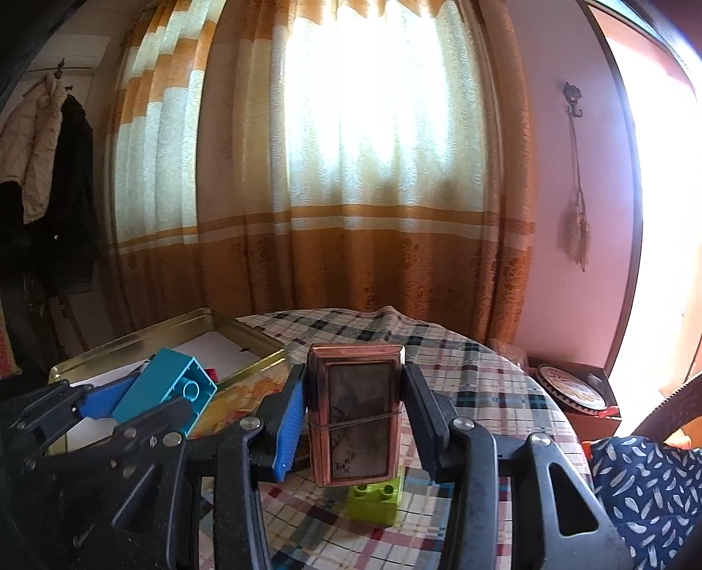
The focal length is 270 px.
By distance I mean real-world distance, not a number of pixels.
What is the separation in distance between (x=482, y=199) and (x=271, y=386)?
1.831 feet

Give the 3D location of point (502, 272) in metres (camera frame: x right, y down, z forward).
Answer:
(0.334, -0.066, 0.542)

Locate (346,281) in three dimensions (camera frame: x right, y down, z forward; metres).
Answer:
(-0.022, -0.056, 0.719)

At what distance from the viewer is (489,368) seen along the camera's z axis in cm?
28.8

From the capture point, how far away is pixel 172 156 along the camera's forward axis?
78.2 cm

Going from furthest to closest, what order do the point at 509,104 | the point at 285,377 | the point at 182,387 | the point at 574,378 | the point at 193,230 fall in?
the point at 193,230
the point at 574,378
the point at 509,104
the point at 285,377
the point at 182,387

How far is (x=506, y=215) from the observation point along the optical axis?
50.8 cm

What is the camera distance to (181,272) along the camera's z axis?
907 millimetres

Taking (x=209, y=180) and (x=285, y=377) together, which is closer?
(x=285, y=377)

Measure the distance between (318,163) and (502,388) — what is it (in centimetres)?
66.7

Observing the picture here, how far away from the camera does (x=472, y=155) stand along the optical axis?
507 mm

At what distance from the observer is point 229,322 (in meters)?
0.353

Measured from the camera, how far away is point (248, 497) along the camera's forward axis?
0.047m

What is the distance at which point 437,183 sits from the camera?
0.621 meters

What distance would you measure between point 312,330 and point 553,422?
1.140 ft

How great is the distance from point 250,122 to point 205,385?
2.692ft

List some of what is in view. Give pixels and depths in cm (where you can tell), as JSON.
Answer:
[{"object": "teal block", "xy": [167, 390], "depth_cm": 11.4}, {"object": "decorated plate", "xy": [571, 386], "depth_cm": 53.0}, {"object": "tray", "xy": [246, 333], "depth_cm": 33.2}, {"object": "feather-print cloth", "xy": [650, 482]}, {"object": "copper-framed box", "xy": [353, 412], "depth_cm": 10.8}, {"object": "lime green block", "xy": [377, 500], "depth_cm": 12.5}]

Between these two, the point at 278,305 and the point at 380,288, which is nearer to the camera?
the point at 380,288
